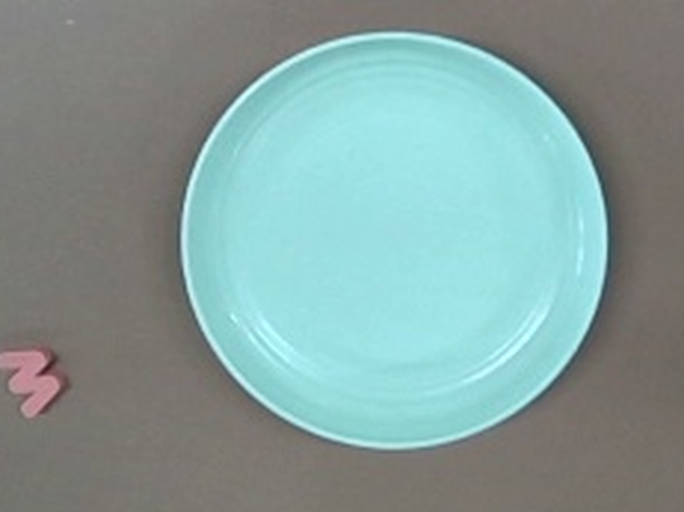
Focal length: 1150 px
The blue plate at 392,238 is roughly twenty centimetres across.
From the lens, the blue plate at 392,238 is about fifty-six centimetres away.
